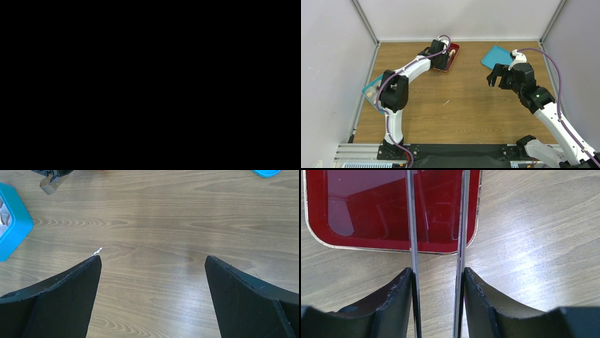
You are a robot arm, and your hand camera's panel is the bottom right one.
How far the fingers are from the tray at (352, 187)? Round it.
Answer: About 13 cm.
